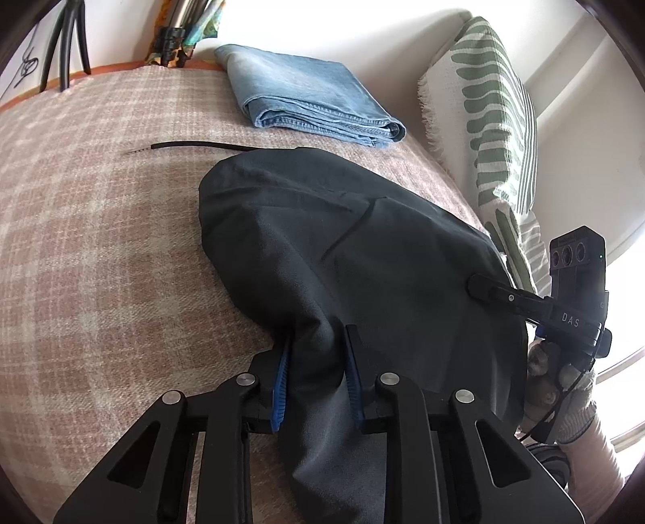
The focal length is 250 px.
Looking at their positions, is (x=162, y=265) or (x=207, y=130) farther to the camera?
(x=207, y=130)

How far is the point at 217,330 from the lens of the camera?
11.5cm

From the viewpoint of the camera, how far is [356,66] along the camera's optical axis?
1.401 feet

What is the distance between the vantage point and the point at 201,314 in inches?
4.52

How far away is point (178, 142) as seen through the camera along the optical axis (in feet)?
0.54

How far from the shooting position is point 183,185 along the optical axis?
148 mm

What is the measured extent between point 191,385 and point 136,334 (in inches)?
1.47

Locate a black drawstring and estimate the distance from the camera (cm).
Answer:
(193, 143), 17.1 cm

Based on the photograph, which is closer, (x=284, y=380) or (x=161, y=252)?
(x=284, y=380)

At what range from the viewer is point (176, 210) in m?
0.14

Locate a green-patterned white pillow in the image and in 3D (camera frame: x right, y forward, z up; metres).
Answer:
(496,121), at (0.375, 0.370, 0.305)

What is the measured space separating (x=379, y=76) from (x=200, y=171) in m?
0.54

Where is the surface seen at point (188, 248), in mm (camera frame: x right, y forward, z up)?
(-77, 129, 8)

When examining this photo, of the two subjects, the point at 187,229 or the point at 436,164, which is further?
the point at 436,164

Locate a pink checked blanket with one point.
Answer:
[101,222]

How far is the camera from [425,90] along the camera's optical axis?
0.45 m

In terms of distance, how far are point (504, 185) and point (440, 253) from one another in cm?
41.4

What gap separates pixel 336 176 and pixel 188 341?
0.444 ft

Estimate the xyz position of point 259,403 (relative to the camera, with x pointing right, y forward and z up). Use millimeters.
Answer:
(-20, 66, -44)

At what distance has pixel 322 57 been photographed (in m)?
0.38
